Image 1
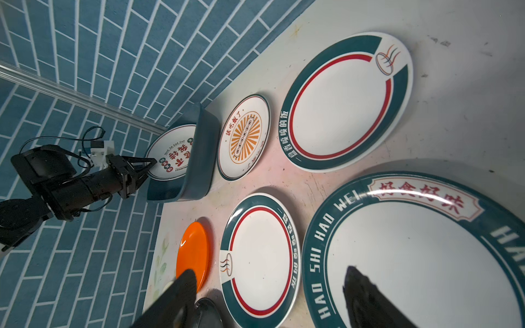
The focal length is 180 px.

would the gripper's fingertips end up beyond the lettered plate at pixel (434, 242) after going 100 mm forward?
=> Yes.
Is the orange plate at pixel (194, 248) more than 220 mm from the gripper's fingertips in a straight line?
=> Yes.
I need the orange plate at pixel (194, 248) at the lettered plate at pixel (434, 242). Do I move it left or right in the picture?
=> right
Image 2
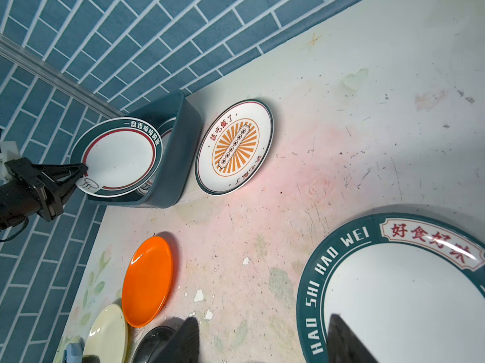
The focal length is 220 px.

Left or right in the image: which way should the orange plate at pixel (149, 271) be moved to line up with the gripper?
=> right
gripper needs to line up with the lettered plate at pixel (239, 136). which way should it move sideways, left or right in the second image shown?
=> left
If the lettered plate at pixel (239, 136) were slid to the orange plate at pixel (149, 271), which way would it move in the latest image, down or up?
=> down
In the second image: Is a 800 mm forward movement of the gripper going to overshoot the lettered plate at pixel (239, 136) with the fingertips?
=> Yes.
